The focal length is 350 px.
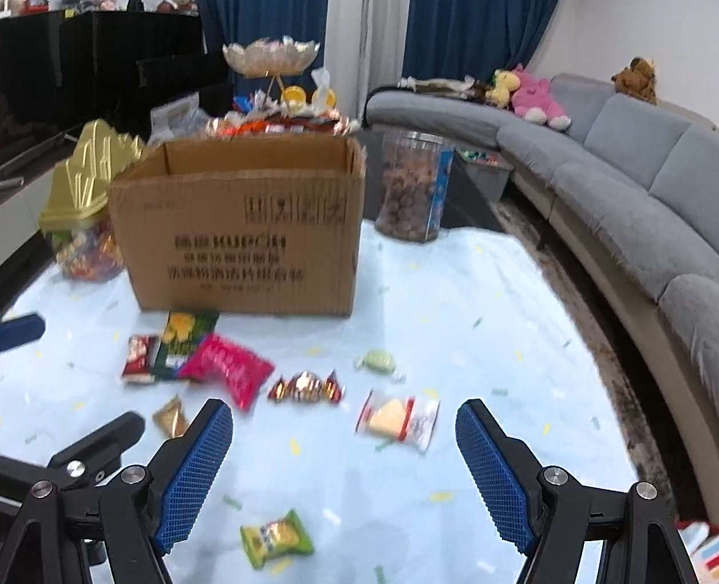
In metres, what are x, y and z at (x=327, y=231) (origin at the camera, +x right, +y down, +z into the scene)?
(-0.026, -0.051, 0.292)

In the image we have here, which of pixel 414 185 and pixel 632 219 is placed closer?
pixel 414 185

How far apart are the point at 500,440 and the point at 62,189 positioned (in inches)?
19.23

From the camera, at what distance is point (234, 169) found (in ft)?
1.274

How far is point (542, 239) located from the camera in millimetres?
1370

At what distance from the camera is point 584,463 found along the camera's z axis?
0.232 meters

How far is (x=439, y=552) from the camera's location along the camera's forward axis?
18.2cm

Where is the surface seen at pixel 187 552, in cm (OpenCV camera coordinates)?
(-11.0, 16.9, 16.3)

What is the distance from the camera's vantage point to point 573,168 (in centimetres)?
106.7

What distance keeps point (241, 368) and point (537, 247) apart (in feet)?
4.733

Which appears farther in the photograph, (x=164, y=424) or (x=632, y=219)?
(x=632, y=219)

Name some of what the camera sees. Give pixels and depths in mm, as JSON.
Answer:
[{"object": "light green packet", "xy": [276, 538], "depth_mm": 173}]

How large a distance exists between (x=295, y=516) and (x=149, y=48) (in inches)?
100.18

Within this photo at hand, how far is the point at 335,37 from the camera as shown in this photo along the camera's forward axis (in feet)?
6.772

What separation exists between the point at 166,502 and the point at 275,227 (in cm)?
24.7

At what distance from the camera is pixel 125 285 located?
370 millimetres

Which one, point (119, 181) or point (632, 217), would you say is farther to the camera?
point (632, 217)

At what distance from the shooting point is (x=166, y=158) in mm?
366
